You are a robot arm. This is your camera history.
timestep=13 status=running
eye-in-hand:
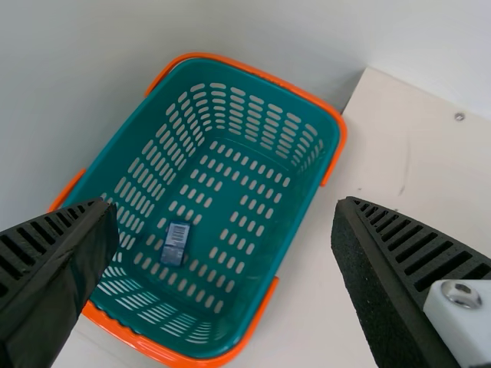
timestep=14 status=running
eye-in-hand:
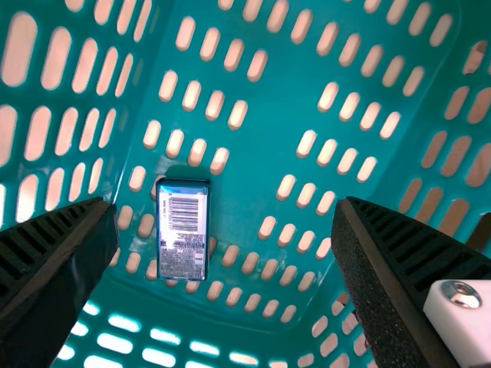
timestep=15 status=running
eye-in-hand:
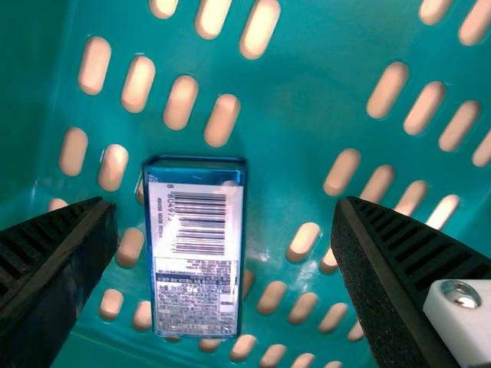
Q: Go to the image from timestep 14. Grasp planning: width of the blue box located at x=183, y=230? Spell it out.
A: Four centimetres
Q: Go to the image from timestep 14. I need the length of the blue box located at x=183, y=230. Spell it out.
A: Eight centimetres
